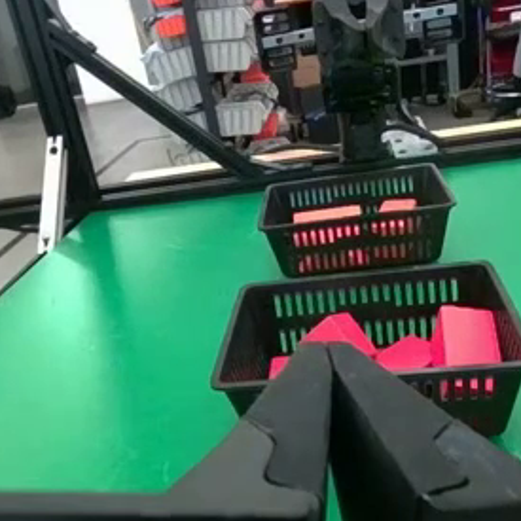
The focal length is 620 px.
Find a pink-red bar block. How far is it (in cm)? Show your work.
Pixel: (465, 345)
Edges: (432, 337), (494, 332)
Size in the image = √((494 − 432)² + (337 − 332)²) = 62 px
True size ≈ 3.1 cm
Depth = focal length × true size ÷ size in the image = 620 × 3.1 ÷ 62 = 31.0 cm
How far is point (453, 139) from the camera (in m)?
0.72
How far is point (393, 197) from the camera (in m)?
0.55
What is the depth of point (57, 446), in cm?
35.3
